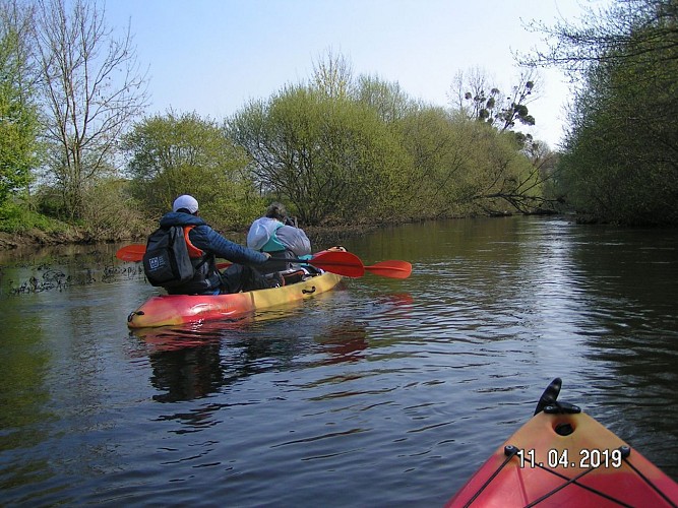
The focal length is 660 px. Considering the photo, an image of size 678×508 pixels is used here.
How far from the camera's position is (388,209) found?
3641 centimetres

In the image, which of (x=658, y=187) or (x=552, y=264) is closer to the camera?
(x=552, y=264)

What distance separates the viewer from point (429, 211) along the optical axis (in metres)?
41.1

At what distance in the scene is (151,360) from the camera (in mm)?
6703

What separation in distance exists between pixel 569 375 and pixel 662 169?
1767 cm

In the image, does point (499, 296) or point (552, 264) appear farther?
point (552, 264)

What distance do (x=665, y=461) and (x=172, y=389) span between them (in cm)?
381

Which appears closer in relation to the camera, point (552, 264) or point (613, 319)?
point (613, 319)

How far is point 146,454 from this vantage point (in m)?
4.21

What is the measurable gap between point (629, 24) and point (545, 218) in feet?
81.7

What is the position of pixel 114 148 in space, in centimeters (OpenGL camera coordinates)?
(-950, 445, -2792)

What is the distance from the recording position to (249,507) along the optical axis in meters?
3.46

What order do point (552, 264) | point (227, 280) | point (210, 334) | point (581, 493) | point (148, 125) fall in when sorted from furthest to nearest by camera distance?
1. point (148, 125)
2. point (552, 264)
3. point (227, 280)
4. point (210, 334)
5. point (581, 493)

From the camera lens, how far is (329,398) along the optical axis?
17.2 feet

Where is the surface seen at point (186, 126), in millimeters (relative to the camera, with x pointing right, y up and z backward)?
(-6524, 5458, -28266)

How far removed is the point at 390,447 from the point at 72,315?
257 inches

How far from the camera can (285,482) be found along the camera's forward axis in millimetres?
3742

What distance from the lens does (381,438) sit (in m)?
4.34

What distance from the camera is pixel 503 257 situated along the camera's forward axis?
15.8m

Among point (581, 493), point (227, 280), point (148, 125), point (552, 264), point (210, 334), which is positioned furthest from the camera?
point (148, 125)

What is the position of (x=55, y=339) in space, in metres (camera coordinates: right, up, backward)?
(-3.30, -1.00, -7.70)

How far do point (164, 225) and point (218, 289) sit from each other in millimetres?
1360

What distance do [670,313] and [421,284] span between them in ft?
13.8
